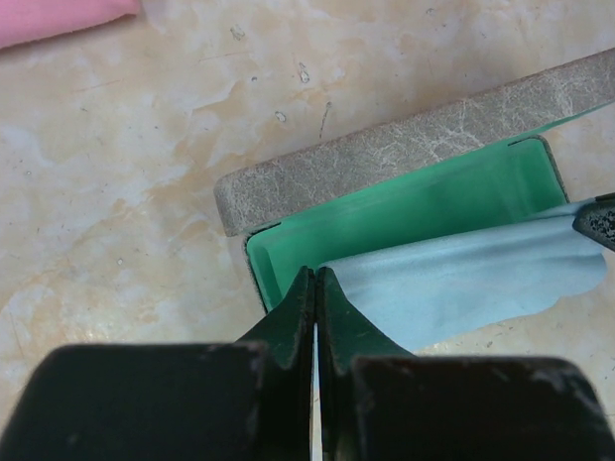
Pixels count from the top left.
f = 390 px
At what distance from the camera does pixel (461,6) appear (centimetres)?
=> 20.7 cm
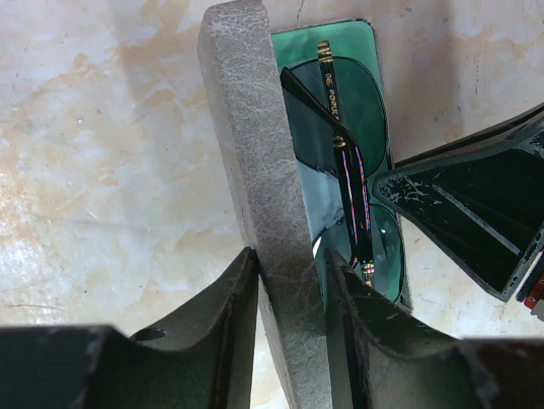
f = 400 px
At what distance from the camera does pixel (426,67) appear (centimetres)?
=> 20.9 cm
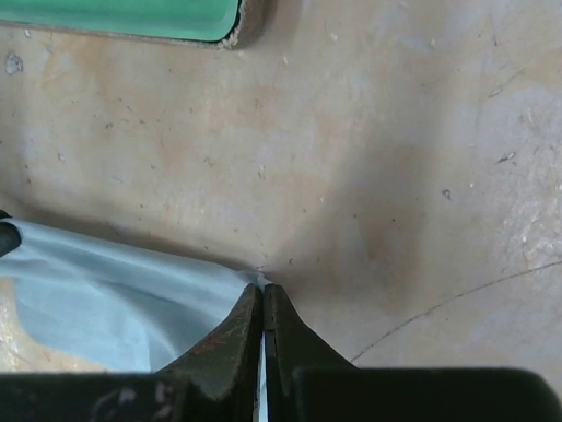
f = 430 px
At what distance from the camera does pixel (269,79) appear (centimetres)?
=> 13.3 cm
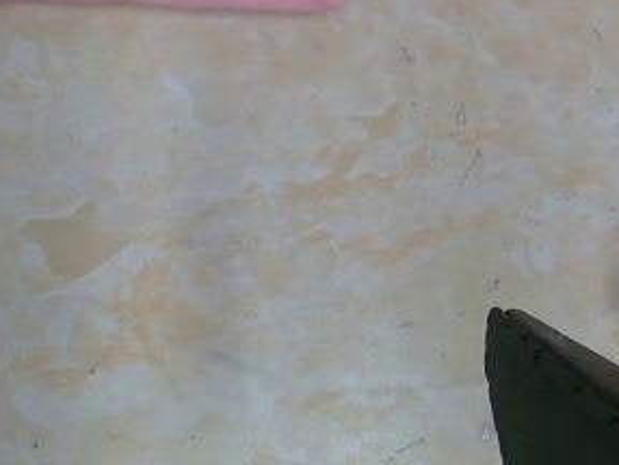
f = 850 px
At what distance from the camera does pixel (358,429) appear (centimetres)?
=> 36.7 cm
